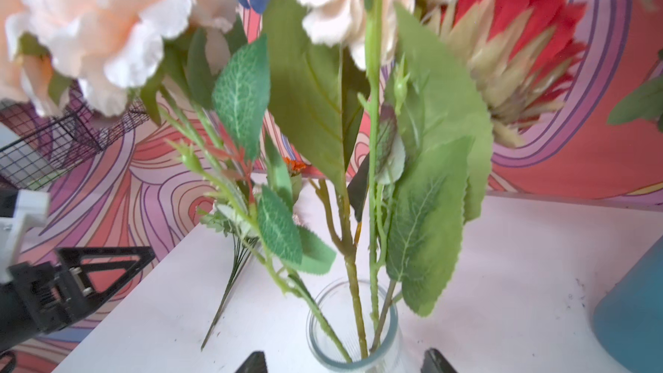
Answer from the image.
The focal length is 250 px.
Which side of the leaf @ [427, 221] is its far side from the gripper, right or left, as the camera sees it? Right.
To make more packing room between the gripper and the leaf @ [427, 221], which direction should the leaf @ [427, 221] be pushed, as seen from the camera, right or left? Right.
